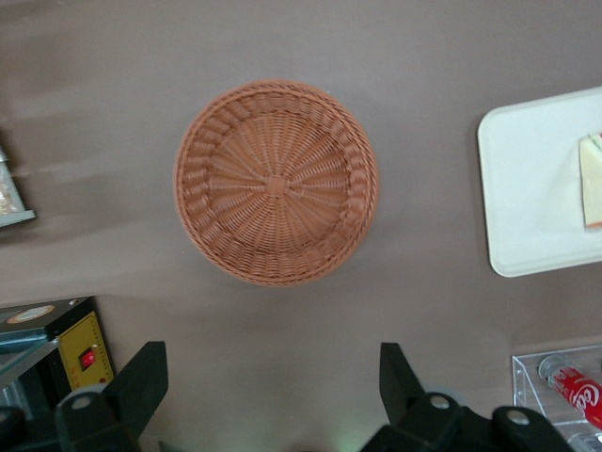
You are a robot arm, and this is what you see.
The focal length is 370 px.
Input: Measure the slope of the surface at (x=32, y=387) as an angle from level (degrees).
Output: 33 degrees
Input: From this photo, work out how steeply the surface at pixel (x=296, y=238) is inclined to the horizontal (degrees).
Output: 2 degrees
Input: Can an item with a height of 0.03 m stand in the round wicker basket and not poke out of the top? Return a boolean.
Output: true
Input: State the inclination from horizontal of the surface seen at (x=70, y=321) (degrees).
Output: 89 degrees
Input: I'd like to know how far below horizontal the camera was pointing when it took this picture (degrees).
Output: 79 degrees
